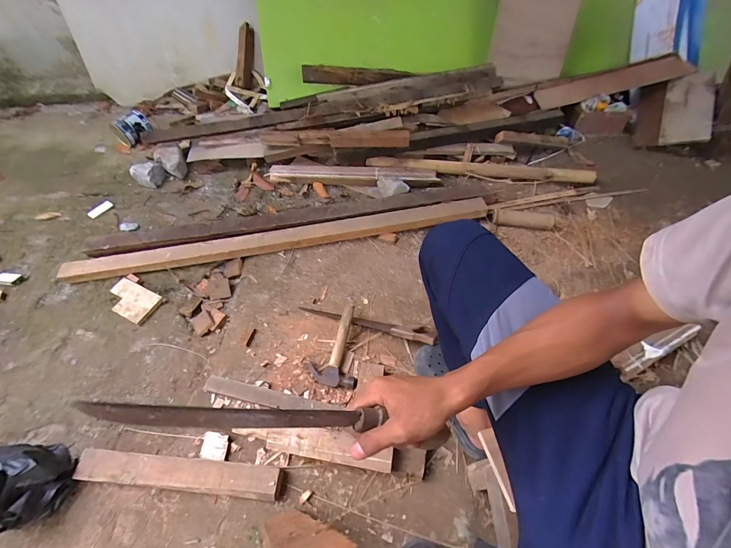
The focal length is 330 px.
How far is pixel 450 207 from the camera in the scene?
1.13 m

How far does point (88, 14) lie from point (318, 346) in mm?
1591

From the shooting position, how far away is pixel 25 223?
116.1cm

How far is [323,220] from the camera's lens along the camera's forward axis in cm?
108.4

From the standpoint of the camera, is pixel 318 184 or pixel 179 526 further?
pixel 318 184

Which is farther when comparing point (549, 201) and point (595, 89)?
point (595, 89)

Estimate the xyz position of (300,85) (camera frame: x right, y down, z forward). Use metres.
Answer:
(-0.262, -0.763, 1.314)

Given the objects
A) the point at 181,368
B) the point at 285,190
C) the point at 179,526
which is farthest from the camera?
the point at 285,190

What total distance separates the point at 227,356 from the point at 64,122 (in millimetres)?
1509

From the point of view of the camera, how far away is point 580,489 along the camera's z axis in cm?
37.5

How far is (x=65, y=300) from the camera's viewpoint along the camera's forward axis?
100.0 cm

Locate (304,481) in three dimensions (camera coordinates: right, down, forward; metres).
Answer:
(-0.134, 0.454, 0.711)

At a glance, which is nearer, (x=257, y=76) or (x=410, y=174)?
(x=410, y=174)

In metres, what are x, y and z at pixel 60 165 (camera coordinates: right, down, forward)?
(-1.300, -0.464, 1.386)

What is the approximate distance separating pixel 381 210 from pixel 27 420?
1098 mm

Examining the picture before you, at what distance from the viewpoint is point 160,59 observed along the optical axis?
1.44 meters

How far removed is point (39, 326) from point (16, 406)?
0.761ft

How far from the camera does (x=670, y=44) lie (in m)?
1.83

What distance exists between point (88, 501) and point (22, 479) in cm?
13.0

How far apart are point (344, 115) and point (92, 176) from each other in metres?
1.04

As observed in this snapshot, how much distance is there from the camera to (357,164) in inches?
48.93

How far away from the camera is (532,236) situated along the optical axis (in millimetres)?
1106

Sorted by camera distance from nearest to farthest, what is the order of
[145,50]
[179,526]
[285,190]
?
[179,526]
[285,190]
[145,50]
